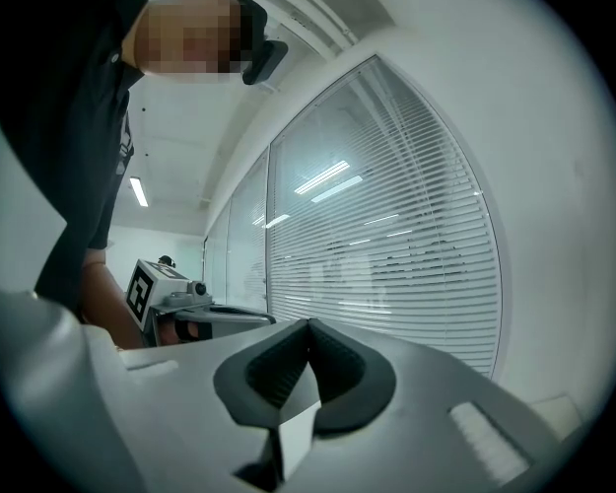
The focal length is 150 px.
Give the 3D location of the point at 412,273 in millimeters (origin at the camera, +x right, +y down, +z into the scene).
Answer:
(331, 87, 412)

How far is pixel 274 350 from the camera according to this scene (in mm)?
67

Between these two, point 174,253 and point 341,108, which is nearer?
point 341,108

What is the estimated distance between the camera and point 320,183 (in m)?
0.75

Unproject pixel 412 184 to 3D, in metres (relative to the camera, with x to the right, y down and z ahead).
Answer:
(0.367, -0.215, 0.436)

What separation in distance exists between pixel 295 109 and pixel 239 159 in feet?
4.97

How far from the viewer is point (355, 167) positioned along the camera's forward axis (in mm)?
603

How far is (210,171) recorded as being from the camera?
2.87m

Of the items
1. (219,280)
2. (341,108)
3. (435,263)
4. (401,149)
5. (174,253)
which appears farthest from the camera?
(174,253)

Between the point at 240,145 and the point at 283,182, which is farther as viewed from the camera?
the point at 240,145

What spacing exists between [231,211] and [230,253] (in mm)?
664

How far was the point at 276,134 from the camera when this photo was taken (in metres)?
1.20

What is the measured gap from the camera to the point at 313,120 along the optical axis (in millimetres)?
865

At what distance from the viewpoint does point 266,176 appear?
1209 mm

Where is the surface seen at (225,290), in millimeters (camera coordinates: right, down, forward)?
(-1143, 610, 1863)

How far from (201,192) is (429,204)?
475.4 cm

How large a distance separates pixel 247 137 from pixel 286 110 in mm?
1226

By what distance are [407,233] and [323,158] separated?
0.60 m

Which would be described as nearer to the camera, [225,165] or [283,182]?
[283,182]

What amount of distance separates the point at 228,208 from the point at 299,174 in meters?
1.80

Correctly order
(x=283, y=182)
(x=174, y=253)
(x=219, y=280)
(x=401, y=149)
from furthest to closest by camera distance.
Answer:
(x=174, y=253) > (x=219, y=280) > (x=283, y=182) > (x=401, y=149)

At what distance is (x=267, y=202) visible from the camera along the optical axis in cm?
114.0

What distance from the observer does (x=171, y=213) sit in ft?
11.94
